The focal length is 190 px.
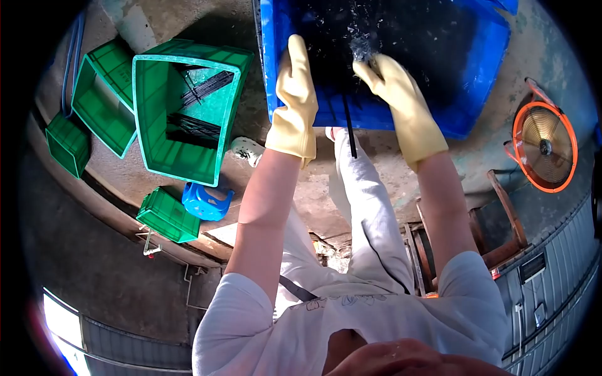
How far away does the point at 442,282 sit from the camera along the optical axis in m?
0.213

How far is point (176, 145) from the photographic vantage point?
27.98 inches

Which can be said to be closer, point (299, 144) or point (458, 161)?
point (299, 144)

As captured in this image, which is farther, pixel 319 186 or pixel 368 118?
pixel 319 186

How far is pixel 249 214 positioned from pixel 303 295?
18.6cm

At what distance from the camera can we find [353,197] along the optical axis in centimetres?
55.1

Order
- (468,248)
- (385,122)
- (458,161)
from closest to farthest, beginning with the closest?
1. (468,248)
2. (385,122)
3. (458,161)

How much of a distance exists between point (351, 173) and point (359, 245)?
0.222 meters

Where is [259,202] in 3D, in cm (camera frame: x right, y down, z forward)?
(-7.9, 1.1, 27.1)

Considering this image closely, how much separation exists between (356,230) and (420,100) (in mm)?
368

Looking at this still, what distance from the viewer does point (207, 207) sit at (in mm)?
1080

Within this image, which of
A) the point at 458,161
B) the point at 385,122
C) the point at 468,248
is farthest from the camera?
the point at 458,161

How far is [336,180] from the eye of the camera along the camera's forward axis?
2.247 ft

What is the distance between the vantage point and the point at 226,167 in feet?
3.408

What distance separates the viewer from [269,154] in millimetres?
285

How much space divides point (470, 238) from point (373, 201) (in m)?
0.288

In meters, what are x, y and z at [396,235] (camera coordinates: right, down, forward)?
(0.210, 0.105, 0.451)

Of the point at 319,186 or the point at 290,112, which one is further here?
the point at 319,186

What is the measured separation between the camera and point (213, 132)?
0.737m

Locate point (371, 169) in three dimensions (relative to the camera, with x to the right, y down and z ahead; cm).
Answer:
(17.4, -7.5, 56.4)

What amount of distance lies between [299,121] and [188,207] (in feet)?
3.679

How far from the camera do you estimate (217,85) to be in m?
0.569

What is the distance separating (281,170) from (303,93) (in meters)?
0.124
